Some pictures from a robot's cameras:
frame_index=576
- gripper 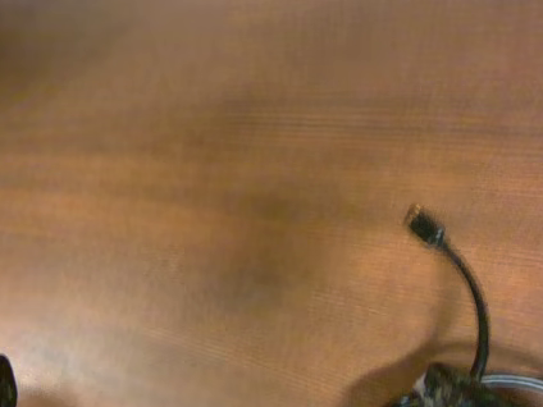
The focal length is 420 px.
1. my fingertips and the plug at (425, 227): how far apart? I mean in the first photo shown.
228 mm
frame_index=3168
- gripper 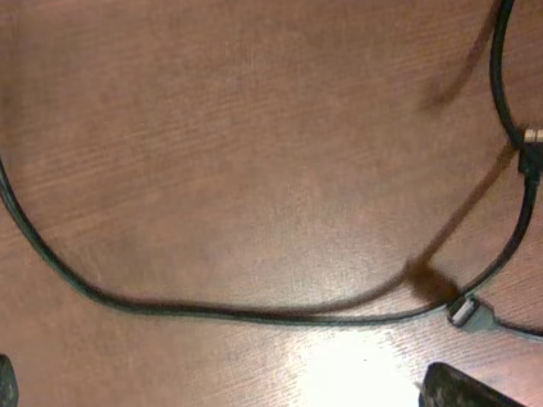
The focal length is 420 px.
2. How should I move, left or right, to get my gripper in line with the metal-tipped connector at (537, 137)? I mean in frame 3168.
right
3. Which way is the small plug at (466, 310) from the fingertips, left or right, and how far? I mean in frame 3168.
147 mm to the right
